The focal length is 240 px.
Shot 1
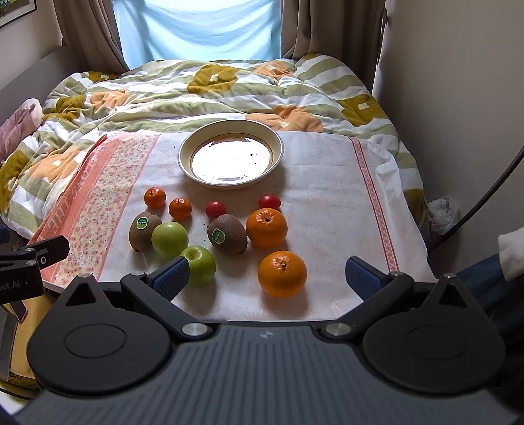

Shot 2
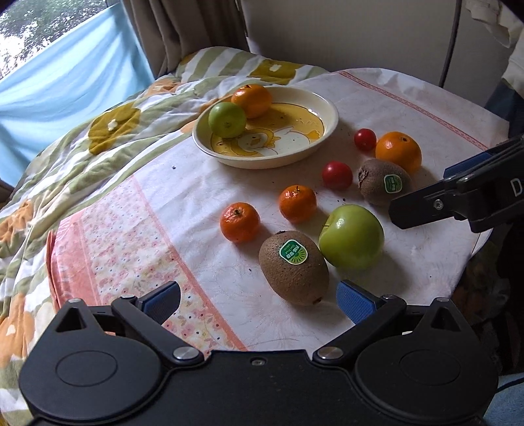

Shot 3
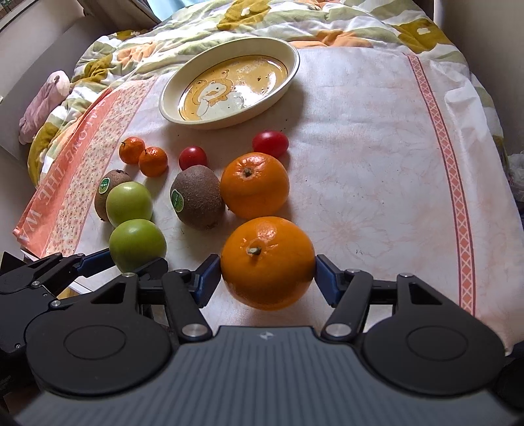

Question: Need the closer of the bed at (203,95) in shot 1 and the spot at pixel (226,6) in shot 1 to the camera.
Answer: The bed at (203,95) in shot 1.

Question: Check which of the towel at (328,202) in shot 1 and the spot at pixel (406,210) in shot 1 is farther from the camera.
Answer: The towel at (328,202) in shot 1.

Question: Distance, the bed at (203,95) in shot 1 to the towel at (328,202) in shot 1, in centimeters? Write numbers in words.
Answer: Eighty-five centimetres.

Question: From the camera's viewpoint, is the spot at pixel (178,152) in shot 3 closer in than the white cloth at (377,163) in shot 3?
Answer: No.

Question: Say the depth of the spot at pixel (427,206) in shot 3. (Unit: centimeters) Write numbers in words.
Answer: Nineteen centimetres.

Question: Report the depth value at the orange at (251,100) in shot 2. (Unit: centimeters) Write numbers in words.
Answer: Thirty-two centimetres.

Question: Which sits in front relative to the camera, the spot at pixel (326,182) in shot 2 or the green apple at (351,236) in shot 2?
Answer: The green apple at (351,236) in shot 2.

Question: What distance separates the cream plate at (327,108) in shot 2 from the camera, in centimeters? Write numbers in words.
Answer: Thirty-one centimetres.

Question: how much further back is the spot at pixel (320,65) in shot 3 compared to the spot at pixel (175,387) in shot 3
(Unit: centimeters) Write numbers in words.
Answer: Twenty-seven centimetres.

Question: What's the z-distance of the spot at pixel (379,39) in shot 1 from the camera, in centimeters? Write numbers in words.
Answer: One hundred eleven centimetres.

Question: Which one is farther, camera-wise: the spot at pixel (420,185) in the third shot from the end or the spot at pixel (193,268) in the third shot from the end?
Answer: The spot at pixel (420,185) in the third shot from the end.

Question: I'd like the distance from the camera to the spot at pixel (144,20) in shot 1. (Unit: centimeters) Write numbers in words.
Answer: One hundred nineteen centimetres.

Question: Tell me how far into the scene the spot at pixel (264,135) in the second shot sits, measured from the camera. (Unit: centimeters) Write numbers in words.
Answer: Thirty-two centimetres.

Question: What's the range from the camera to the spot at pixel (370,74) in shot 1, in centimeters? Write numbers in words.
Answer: One hundred thirty centimetres.

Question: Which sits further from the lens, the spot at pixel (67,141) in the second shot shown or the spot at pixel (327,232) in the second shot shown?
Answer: The spot at pixel (67,141) in the second shot shown.

